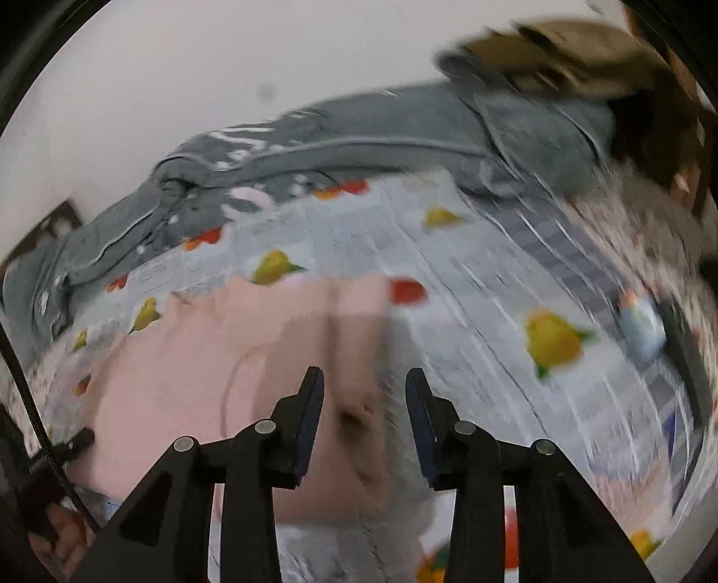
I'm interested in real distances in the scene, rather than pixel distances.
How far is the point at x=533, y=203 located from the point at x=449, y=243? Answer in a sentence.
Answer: As the crow flies, the point at x=533, y=203 to the point at x=449, y=243 is 175 millimetres.
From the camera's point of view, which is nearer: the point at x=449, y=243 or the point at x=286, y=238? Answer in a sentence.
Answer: Between the point at x=449, y=243 and the point at x=286, y=238, the one more in the foreground is the point at x=449, y=243.
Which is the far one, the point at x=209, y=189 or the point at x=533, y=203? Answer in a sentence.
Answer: Out of the point at x=209, y=189 and the point at x=533, y=203, the one further from the camera is the point at x=209, y=189.
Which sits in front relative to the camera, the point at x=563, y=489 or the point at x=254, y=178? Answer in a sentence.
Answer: Of the point at x=563, y=489 and the point at x=254, y=178, the one in front from the camera's view is the point at x=563, y=489.
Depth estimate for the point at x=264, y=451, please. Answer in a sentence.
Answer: Measured from the camera, the point at x=264, y=451 is 70 millimetres away.
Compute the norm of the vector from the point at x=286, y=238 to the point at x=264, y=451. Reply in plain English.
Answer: Straight-line distance, the point at x=286, y=238 to the point at x=264, y=451: 359 millimetres.
